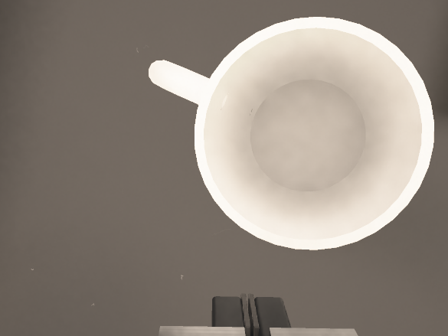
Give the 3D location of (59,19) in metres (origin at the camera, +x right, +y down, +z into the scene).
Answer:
(-0.105, -0.094, 0.253)

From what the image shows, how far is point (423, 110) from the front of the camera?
11.3 cm

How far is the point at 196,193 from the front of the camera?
244 millimetres

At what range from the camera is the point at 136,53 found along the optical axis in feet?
0.802

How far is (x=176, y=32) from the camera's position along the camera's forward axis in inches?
9.39

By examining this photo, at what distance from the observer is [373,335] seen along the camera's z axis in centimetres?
23.0

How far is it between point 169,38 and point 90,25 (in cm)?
5.2

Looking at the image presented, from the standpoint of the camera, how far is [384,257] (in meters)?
0.225

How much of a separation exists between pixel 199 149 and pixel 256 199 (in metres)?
0.043

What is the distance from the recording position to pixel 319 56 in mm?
156

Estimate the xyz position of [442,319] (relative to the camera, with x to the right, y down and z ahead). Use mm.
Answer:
(117, 82, 222)

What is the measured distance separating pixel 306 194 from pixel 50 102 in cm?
17.1

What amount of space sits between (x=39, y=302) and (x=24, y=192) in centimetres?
7.7

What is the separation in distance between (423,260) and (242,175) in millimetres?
120

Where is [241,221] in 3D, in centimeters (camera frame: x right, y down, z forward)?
(0.5, 1.7, 12.5)

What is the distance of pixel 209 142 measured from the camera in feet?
0.438

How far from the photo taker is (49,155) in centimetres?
26.2

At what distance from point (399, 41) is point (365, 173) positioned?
81 millimetres
